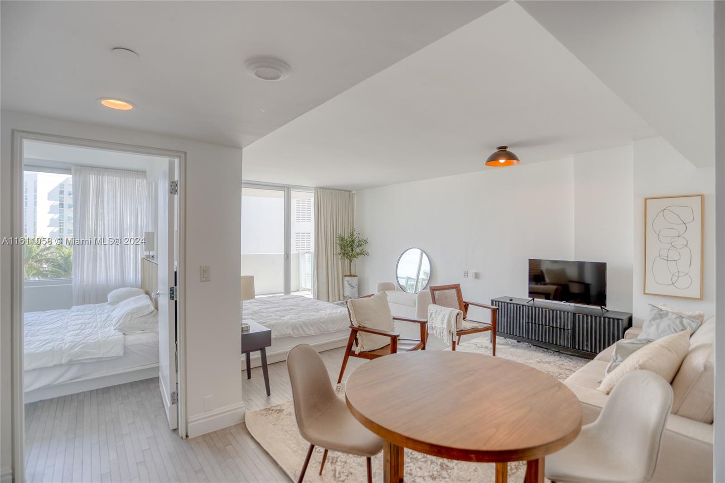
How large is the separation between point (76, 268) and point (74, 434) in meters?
3.26

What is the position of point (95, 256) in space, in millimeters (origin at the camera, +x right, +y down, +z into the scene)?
(-3909, 222, 5055)

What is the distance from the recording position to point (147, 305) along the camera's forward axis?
12.3 ft

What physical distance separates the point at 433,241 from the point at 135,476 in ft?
17.6

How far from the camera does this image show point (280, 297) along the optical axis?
5.42m

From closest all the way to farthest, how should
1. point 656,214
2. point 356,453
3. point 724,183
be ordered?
1. point 724,183
2. point 356,453
3. point 656,214

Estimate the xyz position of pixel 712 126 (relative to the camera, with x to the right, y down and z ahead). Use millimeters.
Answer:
(2281, -747, 2244)

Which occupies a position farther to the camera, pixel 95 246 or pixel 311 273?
pixel 311 273

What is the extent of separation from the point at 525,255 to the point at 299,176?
3.99m

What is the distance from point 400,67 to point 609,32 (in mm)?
1265

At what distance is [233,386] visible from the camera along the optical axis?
8.89 ft

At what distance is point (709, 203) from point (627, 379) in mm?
2952

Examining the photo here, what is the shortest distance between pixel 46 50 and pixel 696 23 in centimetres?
232

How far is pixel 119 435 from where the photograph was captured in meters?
2.52

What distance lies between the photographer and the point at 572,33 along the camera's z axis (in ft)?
4.01

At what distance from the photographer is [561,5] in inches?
42.1

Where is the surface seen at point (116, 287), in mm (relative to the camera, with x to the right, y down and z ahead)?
(-3710, 686, 5195)

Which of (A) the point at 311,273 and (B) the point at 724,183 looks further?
(A) the point at 311,273

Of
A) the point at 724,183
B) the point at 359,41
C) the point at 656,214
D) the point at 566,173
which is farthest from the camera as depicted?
the point at 566,173

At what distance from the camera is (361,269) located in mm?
8031

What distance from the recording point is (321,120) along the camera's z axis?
3295 millimetres

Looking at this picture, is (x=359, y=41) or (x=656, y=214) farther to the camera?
(x=656, y=214)

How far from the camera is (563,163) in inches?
188
